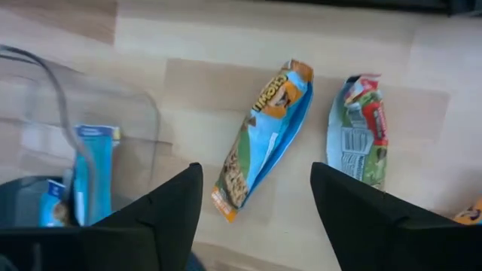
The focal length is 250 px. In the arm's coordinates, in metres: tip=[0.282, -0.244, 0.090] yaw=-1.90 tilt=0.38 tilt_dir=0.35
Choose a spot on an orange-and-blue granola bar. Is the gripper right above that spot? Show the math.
Orange-and-blue granola bar: at (263, 135)
Where the gripper would land: (278, 151)
Offset right in the picture ≈ -0.011 m
Offset up in the picture ≈ 0.013 m
Picture right, in the arm's axes = (cos(yaw), sin(yaw)) = (cos(-1.90), sin(-1.90)) = (-0.323, -0.946)
Picture up, in the arm's axes = (-sin(yaw), cos(yaw)) = (0.946, -0.323)
Move = offset right × picture right + offset up × picture up = -0.011 × (-0.323, -0.946) + 0.013 × (0.946, -0.323) = (0.016, 0.006) m
Goal = tip + move = (0.282, -0.244) + (0.016, 0.006) = (0.298, -0.238) m
Distance to move = √(0.016² + 0.006²) = 0.017 m
Lined up (within 0.02 m)? 0.017 < 0.02, so yes
